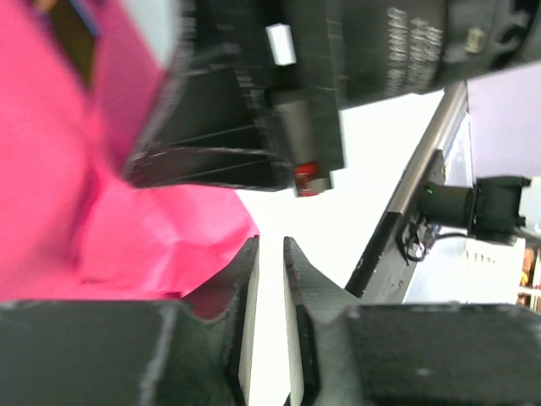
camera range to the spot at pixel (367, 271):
40 cm
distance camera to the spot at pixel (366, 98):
11 cm
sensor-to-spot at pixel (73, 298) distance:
15 cm
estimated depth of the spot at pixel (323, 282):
9 cm
